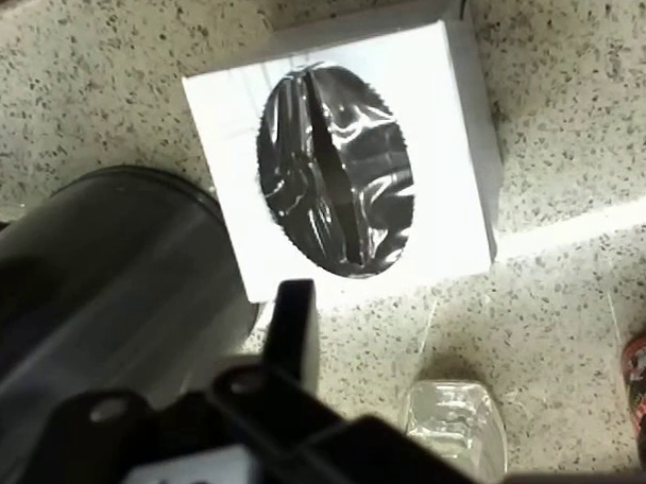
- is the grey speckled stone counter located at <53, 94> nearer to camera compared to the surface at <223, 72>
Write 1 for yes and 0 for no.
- 0
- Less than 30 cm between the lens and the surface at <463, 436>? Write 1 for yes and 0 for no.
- 0
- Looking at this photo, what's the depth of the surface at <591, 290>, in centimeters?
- approx. 45.7 cm
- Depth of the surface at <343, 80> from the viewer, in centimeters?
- approx. 31.1 cm
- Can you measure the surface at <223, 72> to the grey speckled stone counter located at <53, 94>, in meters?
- approx. 0.210 m
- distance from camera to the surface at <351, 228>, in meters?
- approx. 0.341 m
